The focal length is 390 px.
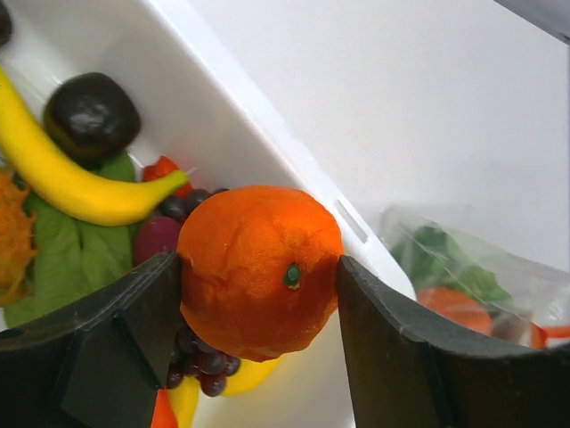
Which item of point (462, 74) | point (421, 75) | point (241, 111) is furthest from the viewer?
point (462, 74)

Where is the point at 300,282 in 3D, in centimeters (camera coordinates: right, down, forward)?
(0.5, 2.4, 13.4)

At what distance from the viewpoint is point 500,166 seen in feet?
2.088

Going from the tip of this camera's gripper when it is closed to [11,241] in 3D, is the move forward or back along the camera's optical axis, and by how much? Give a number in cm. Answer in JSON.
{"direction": "forward", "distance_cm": 6.5}

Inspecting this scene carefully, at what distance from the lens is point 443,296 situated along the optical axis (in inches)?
16.61

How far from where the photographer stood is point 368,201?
475 millimetres

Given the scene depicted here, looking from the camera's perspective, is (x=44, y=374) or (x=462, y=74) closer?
(x=44, y=374)

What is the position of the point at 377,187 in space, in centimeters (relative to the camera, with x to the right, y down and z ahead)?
(11.4, -3.2, 48.5)

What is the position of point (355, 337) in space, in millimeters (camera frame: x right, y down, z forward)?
(20, 36, 112)

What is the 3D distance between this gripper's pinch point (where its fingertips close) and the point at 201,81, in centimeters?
12.3

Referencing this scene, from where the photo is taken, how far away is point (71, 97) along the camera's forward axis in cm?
25.4

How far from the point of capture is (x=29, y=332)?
73 mm

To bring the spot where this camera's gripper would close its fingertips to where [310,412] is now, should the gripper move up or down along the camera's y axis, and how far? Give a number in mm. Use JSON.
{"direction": "down", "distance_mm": 132}

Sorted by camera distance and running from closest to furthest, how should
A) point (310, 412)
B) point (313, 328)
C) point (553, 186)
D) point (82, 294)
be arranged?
point (313, 328), point (82, 294), point (310, 412), point (553, 186)

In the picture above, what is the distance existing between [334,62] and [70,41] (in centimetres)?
28.7

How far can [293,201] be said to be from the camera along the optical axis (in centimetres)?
14.4

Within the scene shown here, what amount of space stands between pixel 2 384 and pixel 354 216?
23.4 centimetres

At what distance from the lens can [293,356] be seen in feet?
1.115

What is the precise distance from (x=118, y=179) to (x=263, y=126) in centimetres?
12.9

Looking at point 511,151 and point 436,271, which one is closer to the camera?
point 436,271

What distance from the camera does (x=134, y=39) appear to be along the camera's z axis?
0.730ft

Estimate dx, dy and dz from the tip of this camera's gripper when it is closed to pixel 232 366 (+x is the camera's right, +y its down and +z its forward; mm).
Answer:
(-29, 96, 137)

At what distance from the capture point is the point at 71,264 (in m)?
0.260

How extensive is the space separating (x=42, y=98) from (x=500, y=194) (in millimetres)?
641

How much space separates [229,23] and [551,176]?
0.661m

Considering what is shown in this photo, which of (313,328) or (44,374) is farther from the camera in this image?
(313,328)

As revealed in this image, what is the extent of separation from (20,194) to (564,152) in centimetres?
88.7
